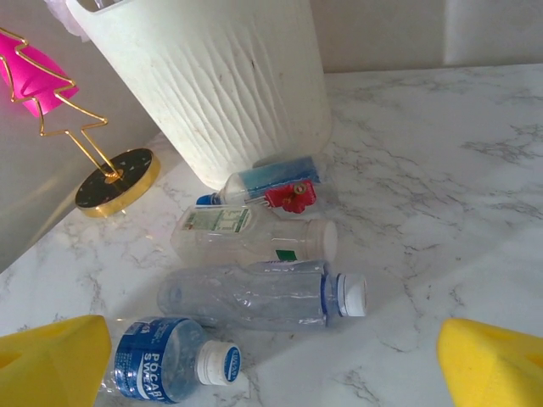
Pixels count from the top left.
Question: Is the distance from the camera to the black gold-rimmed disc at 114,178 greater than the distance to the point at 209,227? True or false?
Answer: true

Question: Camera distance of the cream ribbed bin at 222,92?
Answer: around 336 millimetres

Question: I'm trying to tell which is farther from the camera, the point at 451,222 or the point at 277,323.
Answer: the point at 451,222

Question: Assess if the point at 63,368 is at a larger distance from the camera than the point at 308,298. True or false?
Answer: false

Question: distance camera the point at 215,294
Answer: around 278 millimetres

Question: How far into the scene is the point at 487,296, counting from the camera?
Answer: around 248 millimetres

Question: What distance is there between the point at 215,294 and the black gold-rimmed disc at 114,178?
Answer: around 376 millimetres

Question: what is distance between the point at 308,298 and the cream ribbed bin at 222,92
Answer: around 218 millimetres

